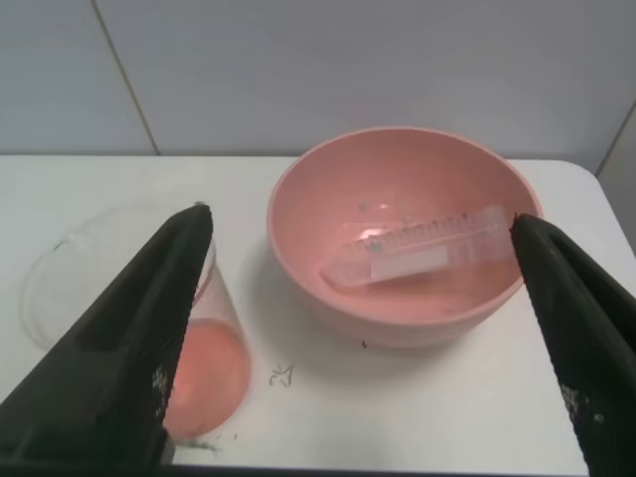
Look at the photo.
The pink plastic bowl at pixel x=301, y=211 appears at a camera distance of 0.275 m.
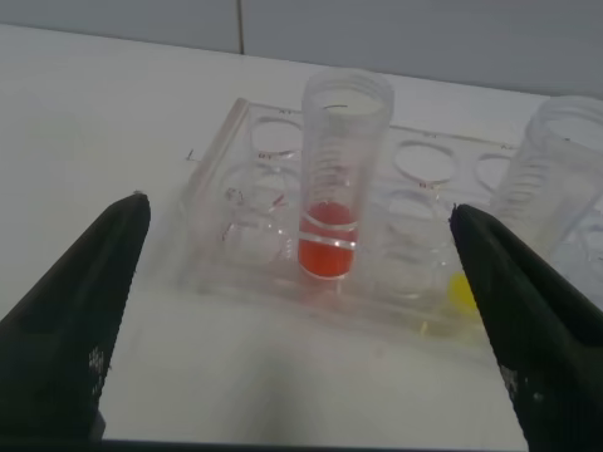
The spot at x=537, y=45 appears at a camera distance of 0.340 m.
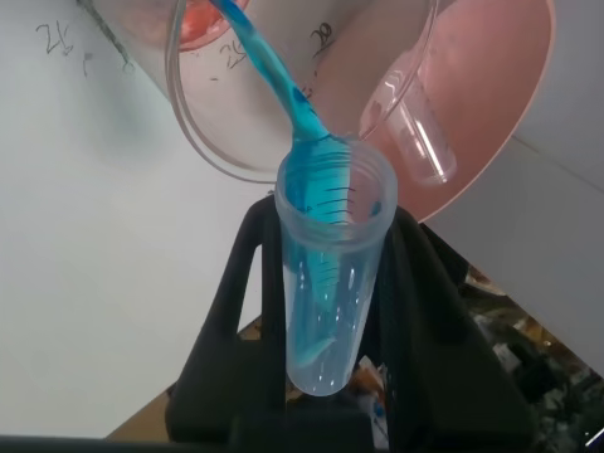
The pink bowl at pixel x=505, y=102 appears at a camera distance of 0.266 m.
